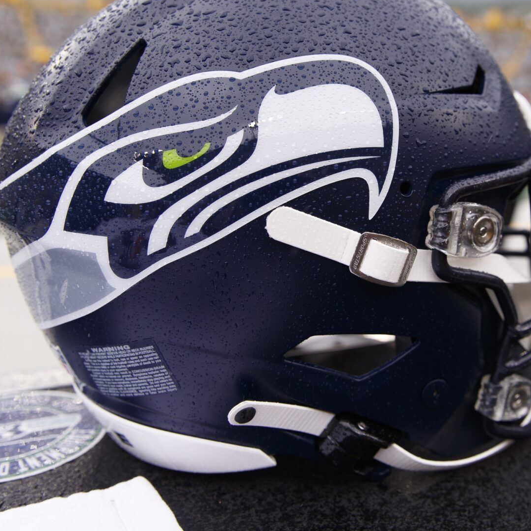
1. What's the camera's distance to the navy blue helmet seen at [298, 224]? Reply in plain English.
Its depth is about 39.0 centimetres.
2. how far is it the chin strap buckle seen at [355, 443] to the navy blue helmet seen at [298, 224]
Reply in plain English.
Best guess: 12.1 centimetres.
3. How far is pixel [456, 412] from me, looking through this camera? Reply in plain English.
I'd say 44.6 centimetres.
